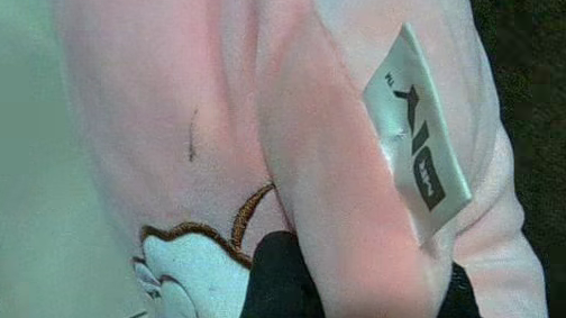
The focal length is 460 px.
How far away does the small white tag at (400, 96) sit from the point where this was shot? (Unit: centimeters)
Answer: 6.3 cm
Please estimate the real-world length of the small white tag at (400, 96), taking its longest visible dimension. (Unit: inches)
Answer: 1.0 in
